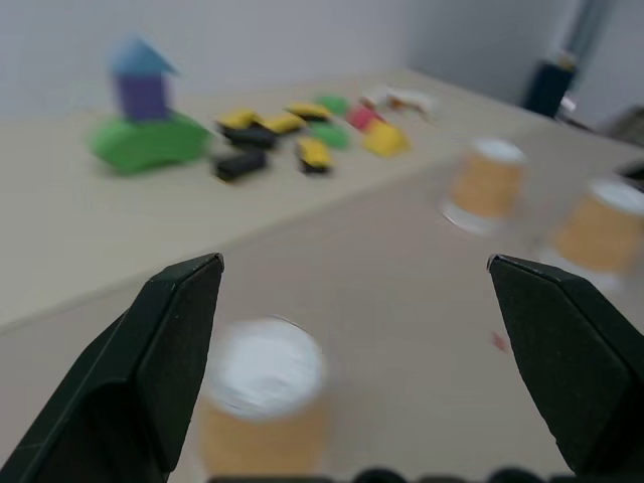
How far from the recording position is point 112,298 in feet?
0.97

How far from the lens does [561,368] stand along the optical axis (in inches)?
2.92

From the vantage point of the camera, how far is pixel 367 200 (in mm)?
444

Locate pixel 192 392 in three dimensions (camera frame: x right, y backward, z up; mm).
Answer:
(-26, -79, -30)

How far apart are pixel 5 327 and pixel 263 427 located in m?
0.23

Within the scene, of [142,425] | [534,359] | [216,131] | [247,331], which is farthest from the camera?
[216,131]

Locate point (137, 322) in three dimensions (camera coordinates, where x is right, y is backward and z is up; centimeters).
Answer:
(-3.1, -6.7, -1.3)

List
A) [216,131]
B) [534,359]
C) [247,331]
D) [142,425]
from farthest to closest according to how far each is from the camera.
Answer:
[216,131], [247,331], [534,359], [142,425]

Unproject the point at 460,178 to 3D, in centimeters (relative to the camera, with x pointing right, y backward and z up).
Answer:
(14.3, -41.2, 6.8)

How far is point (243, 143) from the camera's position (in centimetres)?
50.9

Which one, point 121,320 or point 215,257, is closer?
point 121,320

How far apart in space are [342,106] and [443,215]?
1.042 feet

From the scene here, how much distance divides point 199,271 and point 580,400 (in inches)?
3.03

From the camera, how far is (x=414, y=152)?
57.0 cm

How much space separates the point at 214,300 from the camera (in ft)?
0.32

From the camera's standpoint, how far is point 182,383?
0.07 m

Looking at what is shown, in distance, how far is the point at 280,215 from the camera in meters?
0.40

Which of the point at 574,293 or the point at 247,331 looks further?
the point at 247,331

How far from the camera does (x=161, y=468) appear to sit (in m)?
0.07

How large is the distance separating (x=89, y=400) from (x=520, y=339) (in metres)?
0.09

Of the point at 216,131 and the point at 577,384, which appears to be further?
the point at 216,131

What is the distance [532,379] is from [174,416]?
0.239 ft
